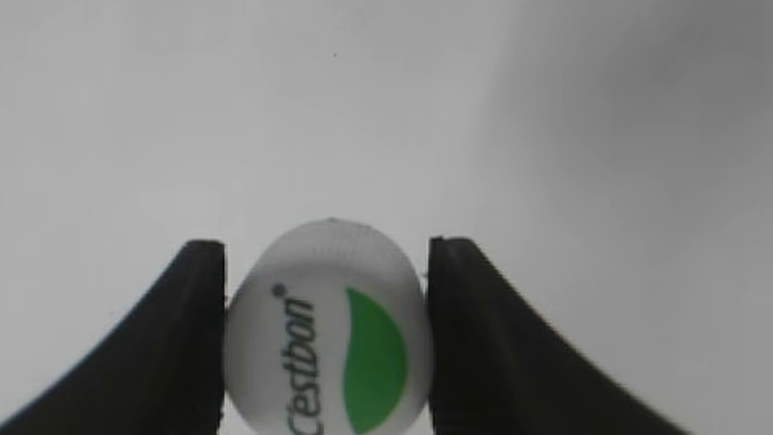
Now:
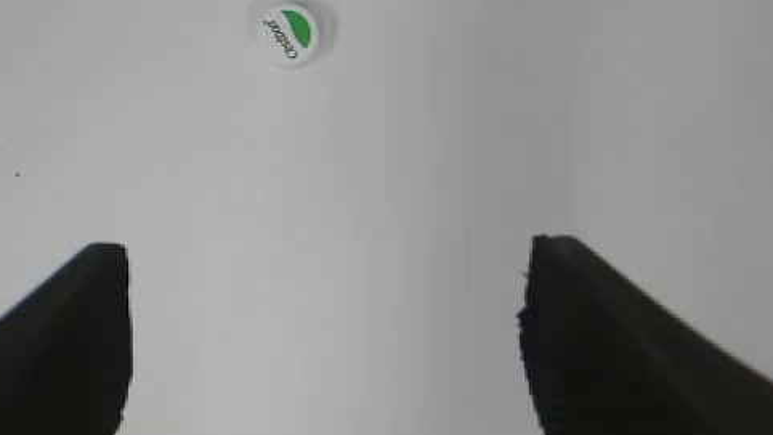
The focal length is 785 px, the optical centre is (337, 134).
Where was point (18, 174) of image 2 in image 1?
out of view
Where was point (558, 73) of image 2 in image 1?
out of view
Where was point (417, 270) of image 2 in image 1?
out of view
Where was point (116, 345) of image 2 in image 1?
on the gripper
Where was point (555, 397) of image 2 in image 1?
on the gripper
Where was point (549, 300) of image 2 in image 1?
on the gripper
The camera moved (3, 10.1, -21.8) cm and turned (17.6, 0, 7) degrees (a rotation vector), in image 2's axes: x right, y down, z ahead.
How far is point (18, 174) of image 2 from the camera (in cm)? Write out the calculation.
Same point in image 1: out of view, so can't triangulate
Depth by eye ≈ 38.4 cm
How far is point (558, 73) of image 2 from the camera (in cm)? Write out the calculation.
Same point in image 1: out of view, so can't triangulate
Depth by eye ≈ 37.8 cm
